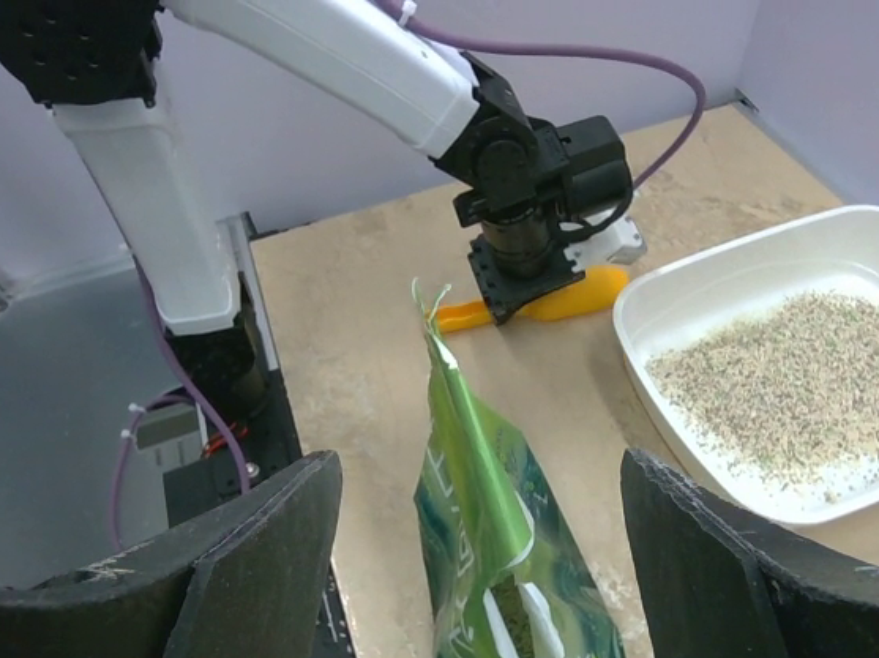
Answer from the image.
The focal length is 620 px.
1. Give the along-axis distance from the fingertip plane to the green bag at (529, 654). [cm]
Moving straight along its axis, the tool tip reaches the level of the green bag after 0.5 cm.
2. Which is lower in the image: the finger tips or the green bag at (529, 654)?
In the image, the green bag at (529, 654) appears lower than the finger tips.
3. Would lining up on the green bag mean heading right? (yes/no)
Yes.
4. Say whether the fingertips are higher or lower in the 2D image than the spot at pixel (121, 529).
In the 2D image, the fingertips appear higher than the spot at pixel (121, 529).
